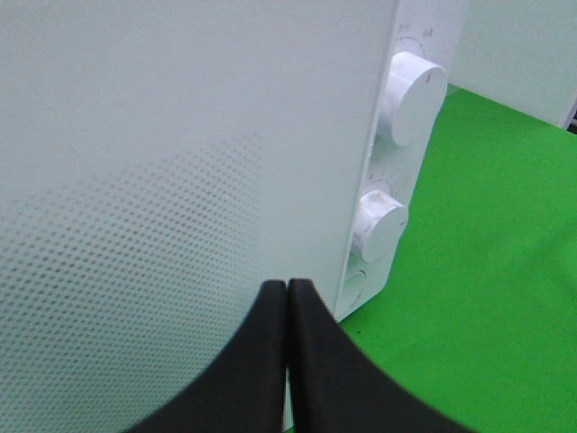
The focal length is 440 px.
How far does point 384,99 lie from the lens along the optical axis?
18.2cm

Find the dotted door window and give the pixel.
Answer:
[163, 179]

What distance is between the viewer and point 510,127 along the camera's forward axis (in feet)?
1.938

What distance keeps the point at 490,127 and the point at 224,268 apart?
0.540 m

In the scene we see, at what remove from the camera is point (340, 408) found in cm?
6.4

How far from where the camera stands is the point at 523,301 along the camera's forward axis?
365 mm

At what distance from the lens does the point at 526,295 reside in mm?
370

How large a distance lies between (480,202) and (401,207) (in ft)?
0.865

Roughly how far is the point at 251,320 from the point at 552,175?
52.0 cm

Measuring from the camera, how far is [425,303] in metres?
0.357

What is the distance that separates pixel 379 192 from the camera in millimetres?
244

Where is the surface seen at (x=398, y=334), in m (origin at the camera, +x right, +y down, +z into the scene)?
(0.083, 0.102, 0.333)

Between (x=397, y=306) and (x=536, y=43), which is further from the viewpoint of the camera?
(x=536, y=43)

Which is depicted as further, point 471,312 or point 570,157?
point 570,157

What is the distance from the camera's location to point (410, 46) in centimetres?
18.8

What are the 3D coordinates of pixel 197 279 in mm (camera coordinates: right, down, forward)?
(-28, 26, 141)

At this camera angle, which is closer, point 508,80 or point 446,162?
point 446,162

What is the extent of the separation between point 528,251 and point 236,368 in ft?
1.335
